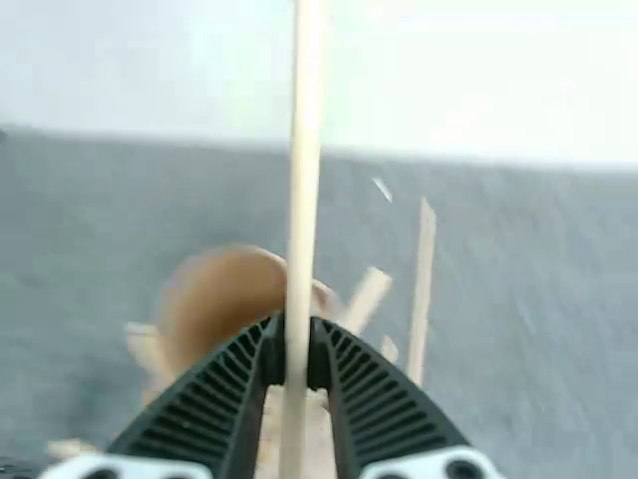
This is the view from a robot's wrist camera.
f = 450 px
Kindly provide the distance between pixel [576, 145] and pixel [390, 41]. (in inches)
About 7.8 inches
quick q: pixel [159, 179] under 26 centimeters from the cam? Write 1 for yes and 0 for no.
0
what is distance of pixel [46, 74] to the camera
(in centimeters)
About 54.2 centimeters
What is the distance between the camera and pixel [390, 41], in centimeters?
About 38.0 centimeters
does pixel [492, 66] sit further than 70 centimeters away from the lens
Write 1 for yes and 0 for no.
0
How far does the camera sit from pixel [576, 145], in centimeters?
About 41.9 centimeters
